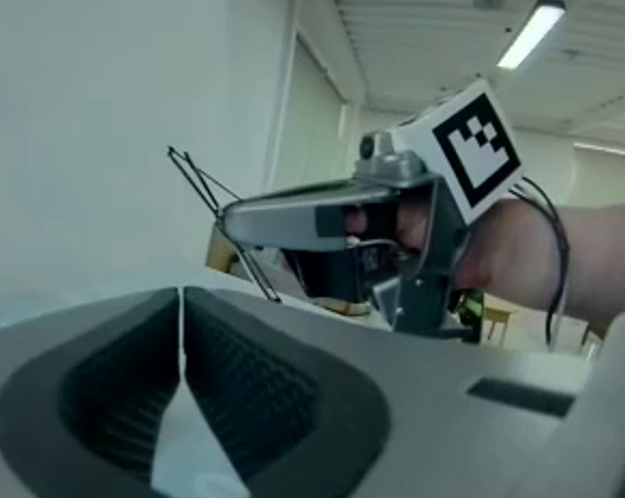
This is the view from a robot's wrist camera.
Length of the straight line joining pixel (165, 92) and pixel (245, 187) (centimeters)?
The segment joining pixel (165, 92) and pixel (245, 187) has a length of 97.7 centimetres.

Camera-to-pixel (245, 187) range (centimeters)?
The camera sees pixel (245, 187) at a depth of 191.0 centimetres.

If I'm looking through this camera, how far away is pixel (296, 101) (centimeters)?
From where the picture was taken, pixel (296, 101) is about 264.8 centimetres away.

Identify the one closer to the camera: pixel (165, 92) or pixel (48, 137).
Checking pixel (165, 92) against pixel (48, 137), the one with less depth is pixel (48, 137).

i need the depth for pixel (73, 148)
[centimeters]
From the lens, pixel (73, 148) is about 67.0 centimetres away.

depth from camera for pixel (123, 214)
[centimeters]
The depth of pixel (123, 214) is 96.5 centimetres.

